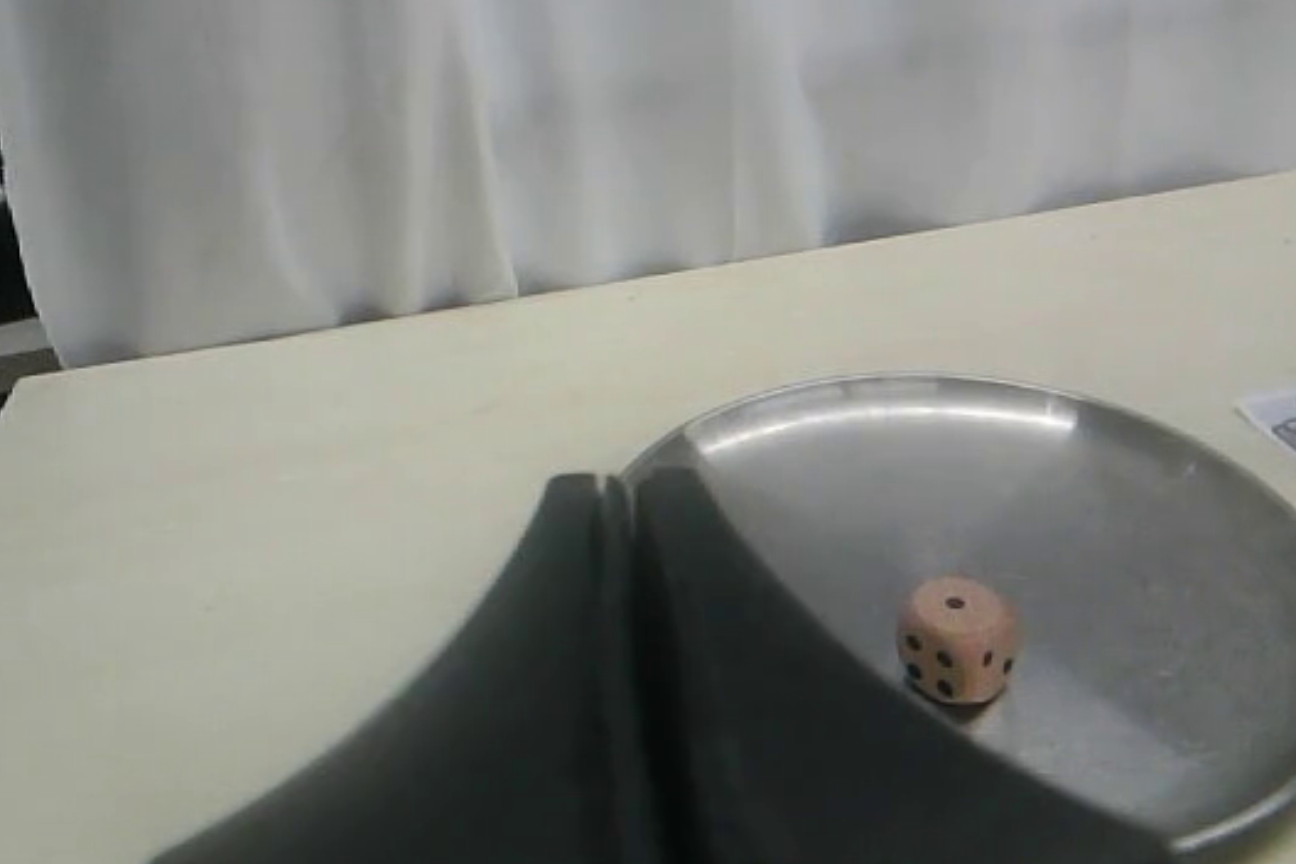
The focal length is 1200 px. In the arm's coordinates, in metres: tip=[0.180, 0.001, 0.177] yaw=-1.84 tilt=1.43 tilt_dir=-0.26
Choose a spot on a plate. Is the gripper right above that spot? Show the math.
Plate: at (1167, 570)
Going straight down, the gripper lands: below the picture
Error right in the picture: about 0.177 m
Error up in the picture: about 0.235 m
Picture right, in the arm's axes = (cos(yaw), sin(yaw)) = (cos(-1.84), sin(-1.84)) = (-0.266, -0.964)
Picture up, in the arm's axes = (-sin(yaw), cos(yaw)) = (0.964, -0.266)
Move = error right * picture right + error up * picture up = 0.177 * (-0.266, -0.964) + 0.235 * (0.964, -0.266) = (0.179, -0.233) m
Goal = tip + move = (0.180, 0.001) + (0.179, -0.233) = (0.359, -0.232) m
Distance to move = sqrt(0.179^2 + (-0.233)^2) = 0.294 m
Lined up (within 0.02 m)? 0.294 >= 0.02, so no
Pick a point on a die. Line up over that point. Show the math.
Die: at (958, 644)
Going straight down, the gripper lands: below the picture
Error right in the picture: about 0.090 m
Error up in the picture: about 0.179 m
Picture right, in the arm's axes = (cos(yaw), sin(yaw)) = (cos(-1.84), sin(-1.84)) = (-0.266, -0.964)
Picture up, in the arm's axes = (-sin(yaw), cos(yaw)) = (0.964, -0.266)
Move = error right * picture right + error up * picture up = 0.090 * (-0.266, -0.964) + 0.179 * (0.964, -0.266) = (0.149, -0.134) m
Goal = tip + move = (0.180, 0.001) + (0.149, -0.134) = (0.329, -0.133) m
Distance to move = sqrt(0.149^2 + (-0.134)^2) = 0.200 m
Lined up before the move (within 0.02 m)? 0.200 >= 0.02, so no
